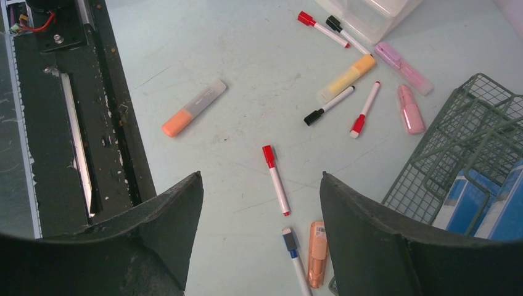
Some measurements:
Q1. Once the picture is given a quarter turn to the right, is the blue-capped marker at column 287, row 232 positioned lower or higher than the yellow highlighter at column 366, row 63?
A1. higher

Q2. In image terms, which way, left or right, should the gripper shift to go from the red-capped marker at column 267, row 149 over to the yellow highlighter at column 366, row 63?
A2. right

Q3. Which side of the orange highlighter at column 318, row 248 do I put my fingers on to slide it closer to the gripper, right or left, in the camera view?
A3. right

